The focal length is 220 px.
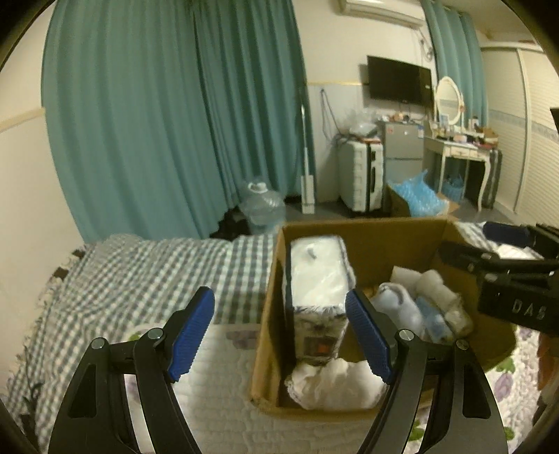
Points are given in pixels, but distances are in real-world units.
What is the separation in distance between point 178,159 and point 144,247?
0.960 m

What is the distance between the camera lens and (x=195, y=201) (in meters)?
1.437

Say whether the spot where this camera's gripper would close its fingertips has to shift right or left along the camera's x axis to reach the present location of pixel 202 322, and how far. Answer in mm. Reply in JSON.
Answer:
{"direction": "left", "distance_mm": 37}

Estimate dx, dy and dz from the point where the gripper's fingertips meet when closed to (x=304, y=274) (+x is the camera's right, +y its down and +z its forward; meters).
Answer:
(0.020, -0.006, 0.027)

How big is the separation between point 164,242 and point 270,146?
163.8cm

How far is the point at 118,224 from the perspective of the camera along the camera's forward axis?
2.322 ft

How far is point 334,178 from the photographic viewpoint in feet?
6.434

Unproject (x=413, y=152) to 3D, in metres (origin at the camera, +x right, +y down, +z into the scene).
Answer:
(1.107, -0.679, 1.421)

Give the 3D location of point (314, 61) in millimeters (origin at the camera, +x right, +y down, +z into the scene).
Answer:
(323, -1519, 1413)

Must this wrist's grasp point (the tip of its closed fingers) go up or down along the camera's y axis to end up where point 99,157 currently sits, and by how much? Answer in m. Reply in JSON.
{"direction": "up", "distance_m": 0.336}

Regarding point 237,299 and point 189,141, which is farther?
point 189,141

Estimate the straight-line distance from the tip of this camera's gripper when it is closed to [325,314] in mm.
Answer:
35

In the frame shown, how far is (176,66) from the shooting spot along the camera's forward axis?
103.8 centimetres

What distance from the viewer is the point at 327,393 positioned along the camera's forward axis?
5.46 inches

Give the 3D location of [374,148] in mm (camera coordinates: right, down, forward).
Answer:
(721, -651, 1406)

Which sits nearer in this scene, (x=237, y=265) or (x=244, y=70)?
(x=237, y=265)

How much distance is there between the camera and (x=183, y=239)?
463mm

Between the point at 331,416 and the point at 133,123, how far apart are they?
116.3cm

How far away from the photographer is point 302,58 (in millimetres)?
1400

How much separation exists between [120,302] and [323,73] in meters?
2.046

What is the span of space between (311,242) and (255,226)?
1.315 meters

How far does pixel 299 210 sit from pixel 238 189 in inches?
24.69

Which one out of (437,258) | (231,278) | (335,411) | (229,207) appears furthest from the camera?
(229,207)

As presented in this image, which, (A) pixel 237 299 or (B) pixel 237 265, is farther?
(B) pixel 237 265

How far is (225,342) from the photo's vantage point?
227 mm

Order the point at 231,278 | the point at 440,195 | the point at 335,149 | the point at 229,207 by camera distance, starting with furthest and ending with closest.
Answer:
1. the point at 229,207
2. the point at 335,149
3. the point at 440,195
4. the point at 231,278

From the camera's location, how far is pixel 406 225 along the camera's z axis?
0.217m
